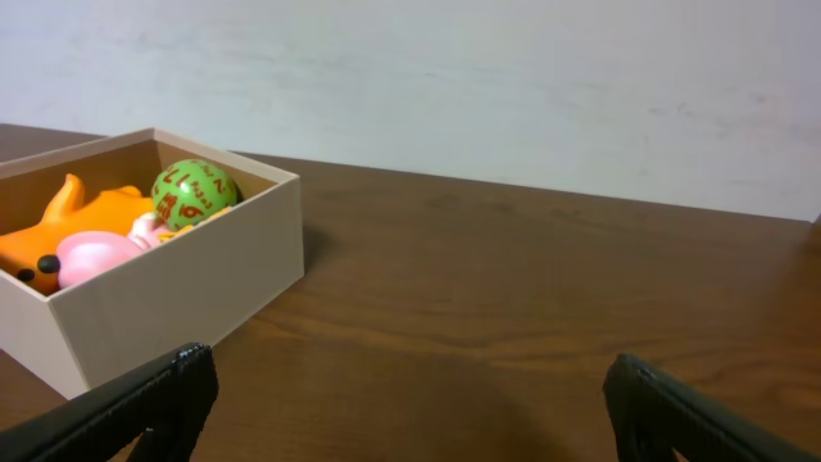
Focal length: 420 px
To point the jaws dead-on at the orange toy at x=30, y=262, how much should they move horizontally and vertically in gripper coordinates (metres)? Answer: Left 0.261 m, down 0.068 m
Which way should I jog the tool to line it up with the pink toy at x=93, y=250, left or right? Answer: Left
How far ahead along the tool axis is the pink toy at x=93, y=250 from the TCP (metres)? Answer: 0.178 m
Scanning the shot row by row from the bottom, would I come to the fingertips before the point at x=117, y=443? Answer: No
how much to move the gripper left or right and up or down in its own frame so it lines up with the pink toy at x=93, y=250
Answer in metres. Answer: Left 0.217 m, down 0.060 m
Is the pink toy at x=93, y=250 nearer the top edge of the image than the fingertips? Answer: Yes
